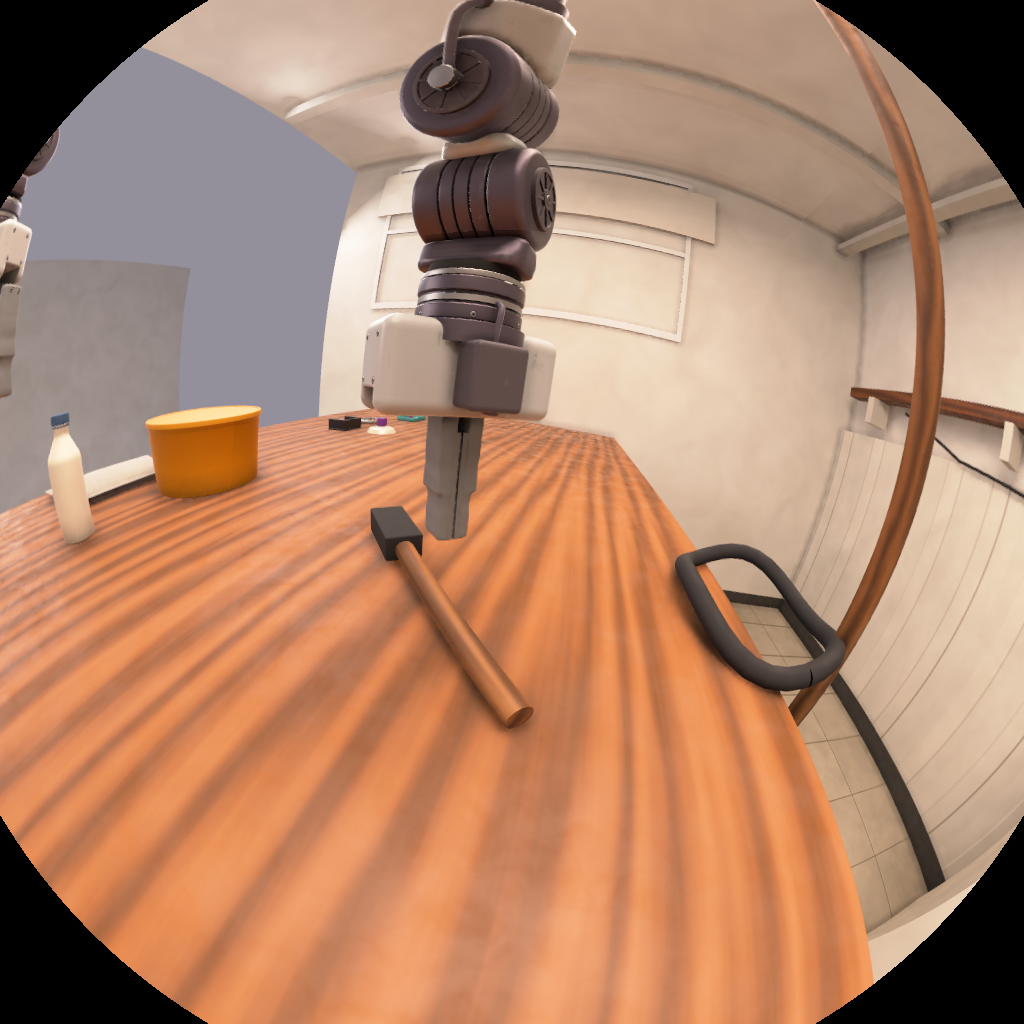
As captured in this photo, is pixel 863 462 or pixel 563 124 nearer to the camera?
pixel 563 124

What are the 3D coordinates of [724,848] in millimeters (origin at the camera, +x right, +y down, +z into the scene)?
(123, 194, 114)

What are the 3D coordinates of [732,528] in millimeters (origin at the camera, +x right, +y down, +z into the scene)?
(1377, 103, 1949)

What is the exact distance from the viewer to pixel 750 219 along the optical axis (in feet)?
4.245

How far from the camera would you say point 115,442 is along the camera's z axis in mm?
2431

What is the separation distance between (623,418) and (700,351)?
607mm

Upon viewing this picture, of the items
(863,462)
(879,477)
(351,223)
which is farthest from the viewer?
(351,223)

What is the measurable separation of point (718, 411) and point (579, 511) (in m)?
1.639

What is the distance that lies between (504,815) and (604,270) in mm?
2157

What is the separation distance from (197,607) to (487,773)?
29.2cm

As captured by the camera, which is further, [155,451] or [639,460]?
[639,460]

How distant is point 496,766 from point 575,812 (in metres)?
0.055

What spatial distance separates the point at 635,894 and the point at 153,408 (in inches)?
230.71

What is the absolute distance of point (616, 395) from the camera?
6.047 feet

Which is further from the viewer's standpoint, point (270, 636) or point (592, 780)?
point (270, 636)

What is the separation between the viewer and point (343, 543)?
0.402 metres

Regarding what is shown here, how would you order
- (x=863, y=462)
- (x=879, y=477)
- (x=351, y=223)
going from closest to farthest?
1. (x=879, y=477)
2. (x=863, y=462)
3. (x=351, y=223)

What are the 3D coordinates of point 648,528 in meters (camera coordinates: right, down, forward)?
(0.241, 0.029, 0.602)

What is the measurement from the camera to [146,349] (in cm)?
253.5

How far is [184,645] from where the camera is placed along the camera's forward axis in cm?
19.0

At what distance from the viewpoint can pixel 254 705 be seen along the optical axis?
0.172 m

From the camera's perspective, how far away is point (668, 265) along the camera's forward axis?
5.032 ft

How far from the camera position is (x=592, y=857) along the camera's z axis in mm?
121
